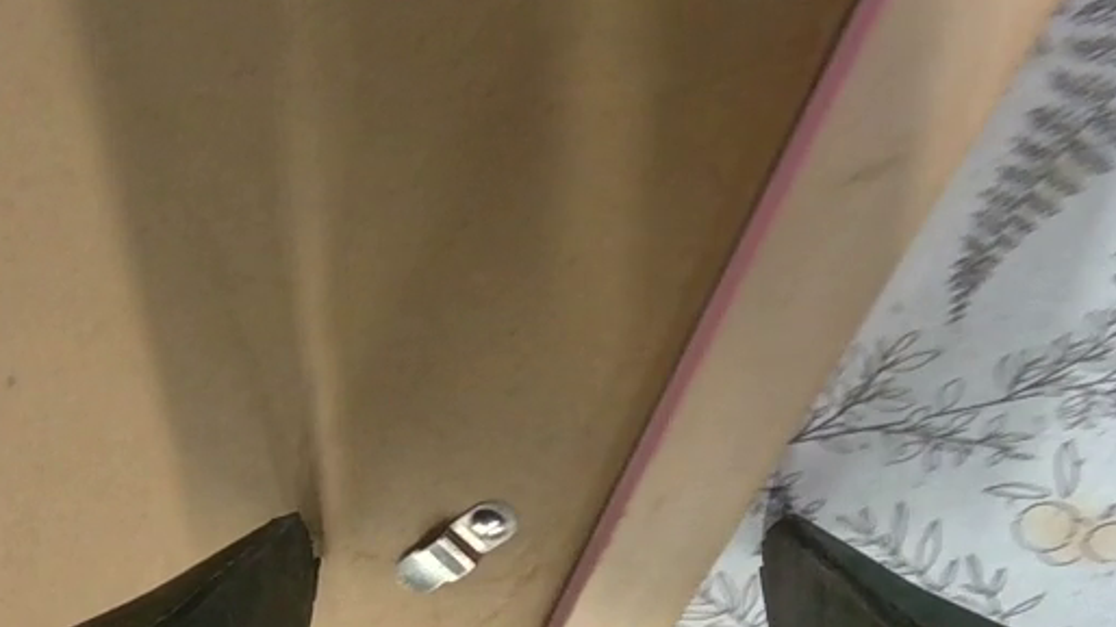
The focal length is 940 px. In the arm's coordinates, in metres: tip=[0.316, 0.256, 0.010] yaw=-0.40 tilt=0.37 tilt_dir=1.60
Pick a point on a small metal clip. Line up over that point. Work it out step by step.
Small metal clip: at (483, 528)
Where the gripper would land: (538, 525)
Offset right in the picture ≈ -0.009 m
Offset up in the picture ≈ 0.000 m
Picture right, in the arm's axes = (cos(yaw), sin(yaw)) = (cos(-0.40), sin(-0.40)) = (0.921, -0.389)
Picture up, in the arm's axes = (-sin(yaw), cos(yaw)) = (0.389, 0.921)
Move = offset right × picture right + offset up × picture up = -0.009 × (0.921, -0.389) + 0.000 × (0.389, 0.921) = (-0.008, 0.004) m
New position = tip + move = (0.316, 0.256) + (-0.008, 0.004) = (0.308, 0.260) m
Length of the move = √((-0.008)² + 0.004²) = 0.009 m
Lined up before the move (within 0.02 m)? 0.009 < 0.02, so yes
